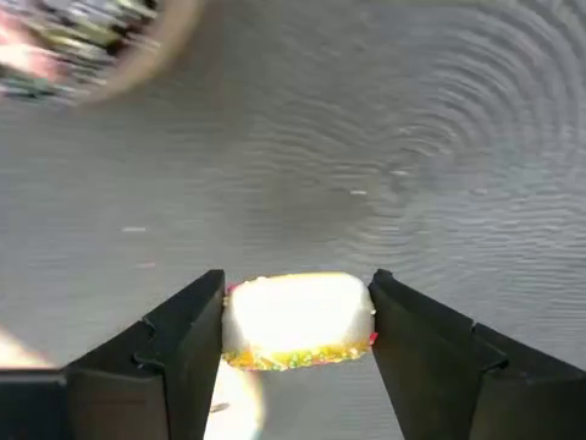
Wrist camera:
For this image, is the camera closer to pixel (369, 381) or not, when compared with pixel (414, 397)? No.
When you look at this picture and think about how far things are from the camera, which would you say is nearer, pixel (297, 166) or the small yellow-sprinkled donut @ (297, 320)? The small yellow-sprinkled donut @ (297, 320) is nearer the lens.
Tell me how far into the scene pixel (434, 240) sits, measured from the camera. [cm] 16.4 centimetres from the camera.
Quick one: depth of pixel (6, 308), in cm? I'd say 16.3 centimetres.
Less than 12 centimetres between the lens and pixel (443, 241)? No.
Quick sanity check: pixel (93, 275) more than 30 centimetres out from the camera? No.
